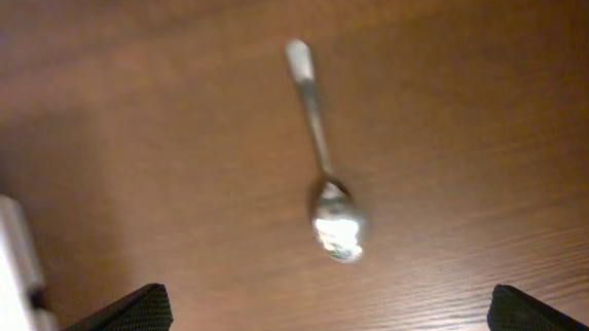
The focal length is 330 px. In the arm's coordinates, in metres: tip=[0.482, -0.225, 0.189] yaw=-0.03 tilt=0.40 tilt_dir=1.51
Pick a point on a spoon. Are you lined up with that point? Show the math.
Spoon: pixel (336, 216)
Spot straight below the gripper: (323, 213)
Gap right in the picture ≈ 0.012 m
Gap up in the picture ≈ -0.003 m
Picture right, in the arm's axes = (cos(yaw), sin(yaw)) = (cos(-0.03), sin(-0.03)) = (1.000, -0.030)
Picture up, in the arm's axes = (-sin(yaw), cos(yaw)) = (0.030, 1.000)
Move = gap right × picture right + gap up × picture up = 0.012 × (1.000, -0.030) + (-0.003) × (0.030, 1.000) = (0.012, -0.003) m
New position = tip + move = (0.482, -0.225) + (0.012, -0.003) = (0.494, -0.228) m
Distance to move = √(0.012² + (-0.003)²) = 0.012 m
Lined up (within 0.02 m)? 0.012 < 0.02, so yes
